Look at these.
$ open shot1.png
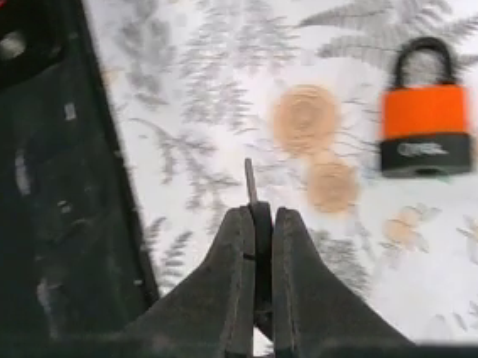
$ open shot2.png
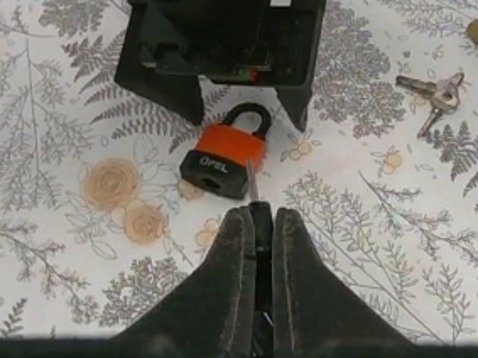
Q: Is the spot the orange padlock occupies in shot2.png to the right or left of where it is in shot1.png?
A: left
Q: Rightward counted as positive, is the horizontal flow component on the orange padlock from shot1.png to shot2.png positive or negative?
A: negative
